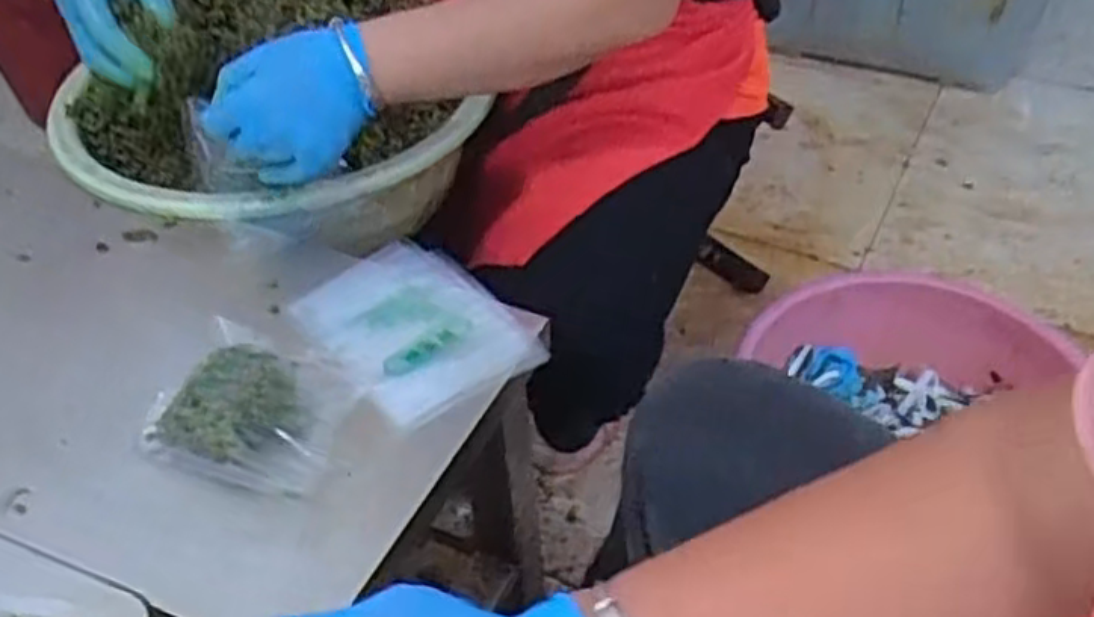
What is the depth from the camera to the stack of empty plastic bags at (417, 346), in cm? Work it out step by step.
Opposite edges: (287, 309), (546, 359)
Real size parallel to the image plane ~ 17.3 cm
Size in pixels = sqrt((546 - 287)**2 + (359 - 309)**2) = 264 px
Focal length ~ 990 px
Depth = focal length * real size / size in pixels = 990 * 17.3 / 264 = 64.9 cm
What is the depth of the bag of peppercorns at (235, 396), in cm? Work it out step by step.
Opposite edges: (156, 396), (330, 465)
Real size parallel to the image plane ~ 11.1 cm
Size in pixels = sqrt((330 - 156)**2 + (465 - 396)**2) = 187 px
Depth = focal length * real size / size in pixels = 990 * 11.1 / 187 = 58.8 cm
